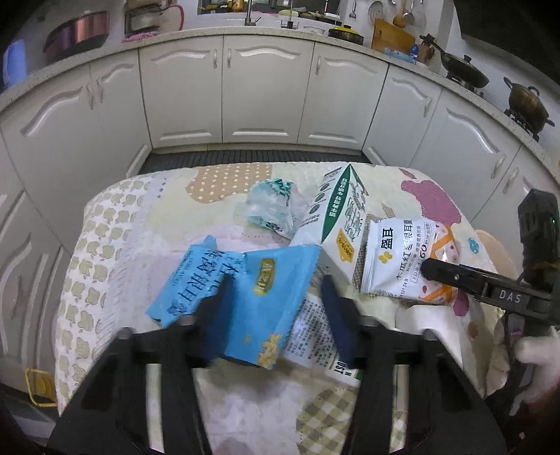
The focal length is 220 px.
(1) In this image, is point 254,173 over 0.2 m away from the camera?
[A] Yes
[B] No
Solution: A
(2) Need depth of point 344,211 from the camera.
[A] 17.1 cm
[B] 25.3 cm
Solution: A
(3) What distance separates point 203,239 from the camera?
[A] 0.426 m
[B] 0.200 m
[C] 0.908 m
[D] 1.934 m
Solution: B
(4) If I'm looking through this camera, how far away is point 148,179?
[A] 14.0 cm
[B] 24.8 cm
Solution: B
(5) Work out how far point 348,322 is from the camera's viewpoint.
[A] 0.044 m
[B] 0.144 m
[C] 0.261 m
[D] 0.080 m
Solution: D
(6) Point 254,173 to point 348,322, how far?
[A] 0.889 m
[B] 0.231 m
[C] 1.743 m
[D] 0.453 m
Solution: B
